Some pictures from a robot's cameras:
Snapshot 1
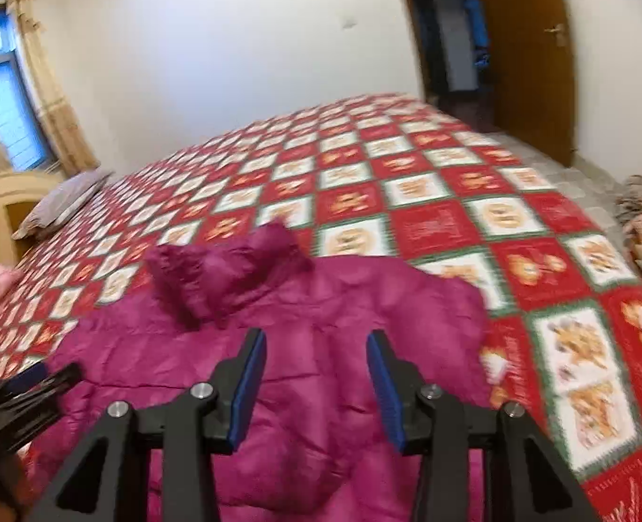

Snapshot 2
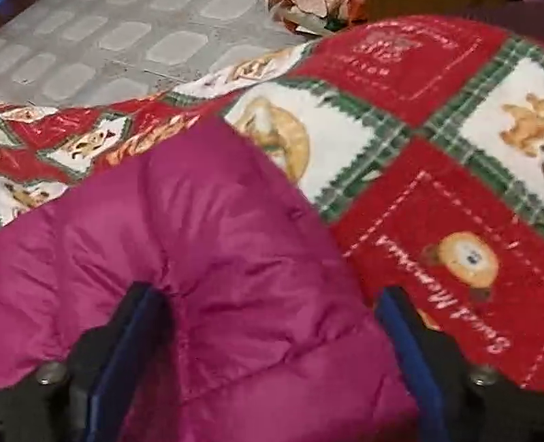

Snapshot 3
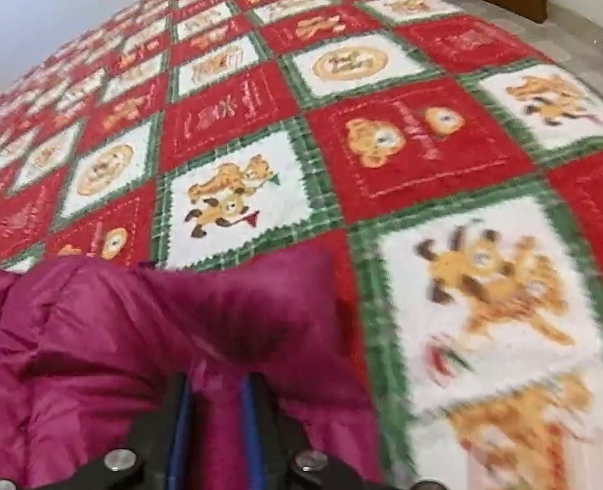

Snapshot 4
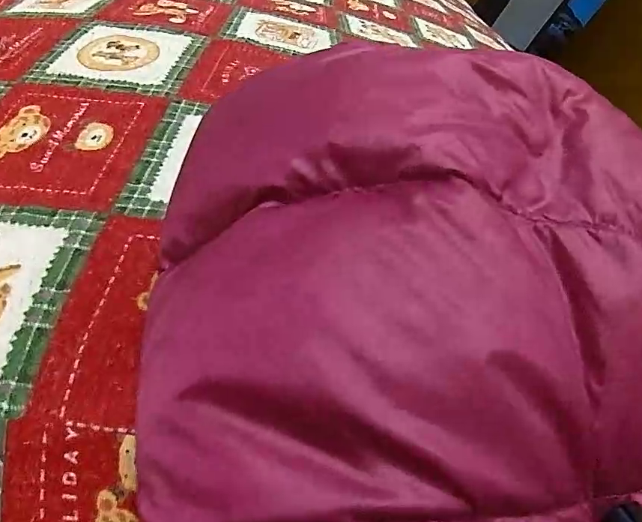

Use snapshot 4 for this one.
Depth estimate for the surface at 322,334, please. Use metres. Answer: ~0.07 m
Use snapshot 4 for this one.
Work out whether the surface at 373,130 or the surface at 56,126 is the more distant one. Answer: the surface at 56,126
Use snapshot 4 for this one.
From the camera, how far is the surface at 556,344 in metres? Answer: ~0.07 m
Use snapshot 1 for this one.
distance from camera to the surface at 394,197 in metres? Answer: ~0.39 m
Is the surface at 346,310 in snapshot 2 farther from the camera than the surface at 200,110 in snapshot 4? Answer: no
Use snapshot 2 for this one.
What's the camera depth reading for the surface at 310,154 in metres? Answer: ~0.15 m
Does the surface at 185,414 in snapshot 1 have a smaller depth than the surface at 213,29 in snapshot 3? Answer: yes
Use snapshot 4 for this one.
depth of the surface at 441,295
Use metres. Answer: ~0.07 m
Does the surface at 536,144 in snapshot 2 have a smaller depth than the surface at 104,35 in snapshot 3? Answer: yes
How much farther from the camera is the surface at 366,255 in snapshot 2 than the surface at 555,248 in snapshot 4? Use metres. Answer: 0.05 m
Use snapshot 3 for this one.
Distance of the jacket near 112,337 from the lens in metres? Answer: ~0.11 m
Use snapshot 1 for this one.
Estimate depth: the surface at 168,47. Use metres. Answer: ~1.43 m
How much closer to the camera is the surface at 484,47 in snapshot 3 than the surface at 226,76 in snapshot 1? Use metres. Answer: 1.43 m
